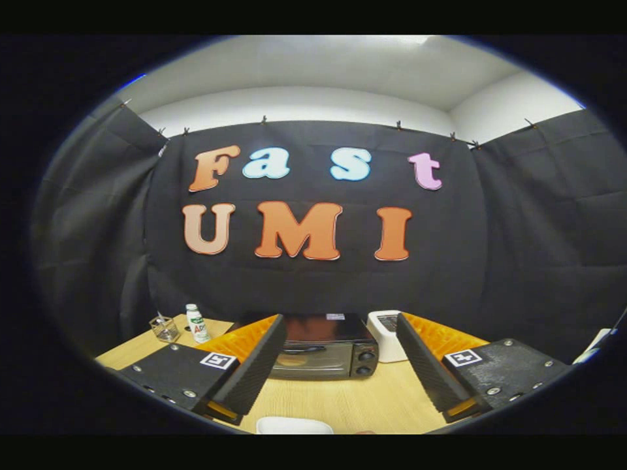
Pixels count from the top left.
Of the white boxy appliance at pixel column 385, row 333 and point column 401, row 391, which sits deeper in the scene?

The white boxy appliance at pixel column 385, row 333

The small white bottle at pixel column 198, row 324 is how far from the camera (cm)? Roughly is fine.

57 centimeters

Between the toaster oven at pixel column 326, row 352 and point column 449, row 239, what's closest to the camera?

The toaster oven at pixel column 326, row 352

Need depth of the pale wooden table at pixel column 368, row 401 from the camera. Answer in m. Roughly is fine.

0.34 meters

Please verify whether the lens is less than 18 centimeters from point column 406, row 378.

No

